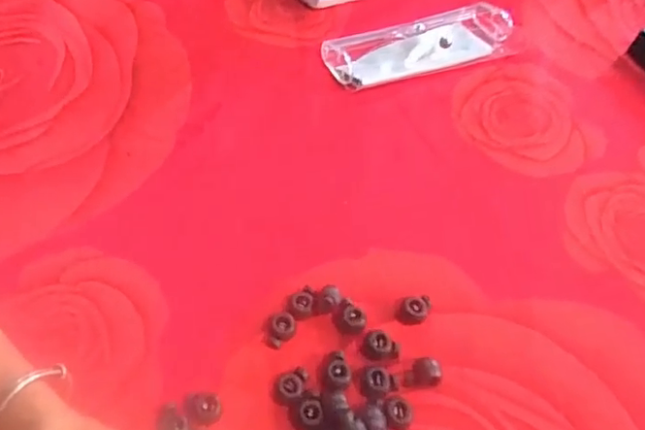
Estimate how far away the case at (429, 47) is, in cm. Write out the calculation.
Edges: (327, 69), (513, 23)
Physical span ≈ 15.6 cm
Span in the image = √((513 − 327)² + (69 − 23)²) = 192 px
Focal length ≈ 560 px
Distance = focal length × physical span / span in the image = 560 × 15.6 / 192 = 45.5 cm
